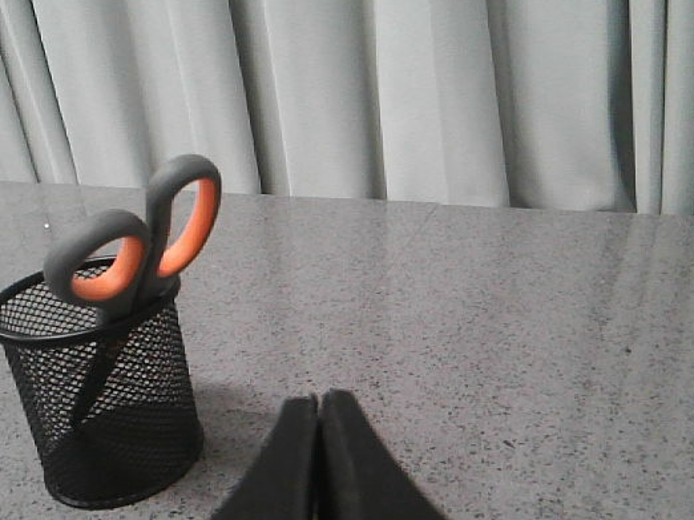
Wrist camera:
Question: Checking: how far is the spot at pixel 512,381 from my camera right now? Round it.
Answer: The estimated depth of the spot at pixel 512,381 from the camera is 15 in.

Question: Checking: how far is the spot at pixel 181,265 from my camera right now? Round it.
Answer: The estimated depth of the spot at pixel 181,265 from the camera is 11 in.

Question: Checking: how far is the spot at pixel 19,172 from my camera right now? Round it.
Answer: The estimated depth of the spot at pixel 19,172 from the camera is 35 in.

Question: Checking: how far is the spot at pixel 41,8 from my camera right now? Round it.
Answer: The estimated depth of the spot at pixel 41,8 from the camera is 30 in.

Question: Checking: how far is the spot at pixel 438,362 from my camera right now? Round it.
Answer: The estimated depth of the spot at pixel 438,362 from the camera is 16 in.

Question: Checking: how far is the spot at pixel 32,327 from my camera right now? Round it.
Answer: The estimated depth of the spot at pixel 32,327 from the camera is 12 in.

